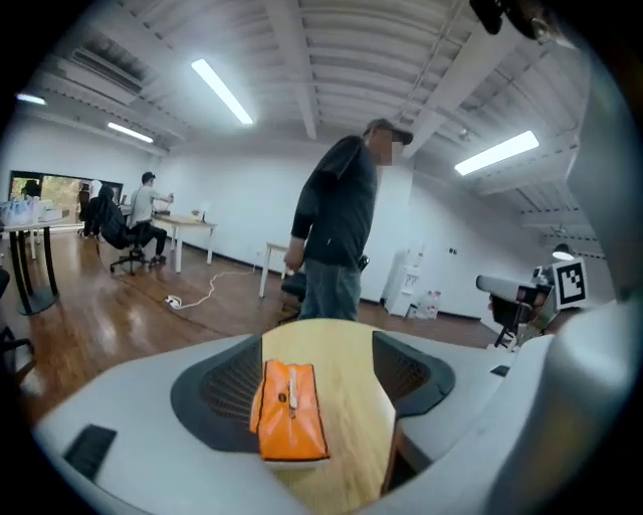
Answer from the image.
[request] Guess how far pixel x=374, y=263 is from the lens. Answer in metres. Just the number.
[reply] 2.52
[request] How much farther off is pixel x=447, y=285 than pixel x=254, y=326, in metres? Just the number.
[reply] 1.30
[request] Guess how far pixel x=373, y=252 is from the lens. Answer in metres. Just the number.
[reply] 2.49
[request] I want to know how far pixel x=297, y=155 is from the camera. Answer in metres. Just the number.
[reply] 2.52
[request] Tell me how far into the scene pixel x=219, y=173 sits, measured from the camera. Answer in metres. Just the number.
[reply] 2.71
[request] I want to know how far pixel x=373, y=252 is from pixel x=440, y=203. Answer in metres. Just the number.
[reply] 1.71
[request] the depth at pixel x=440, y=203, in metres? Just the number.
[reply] 2.41
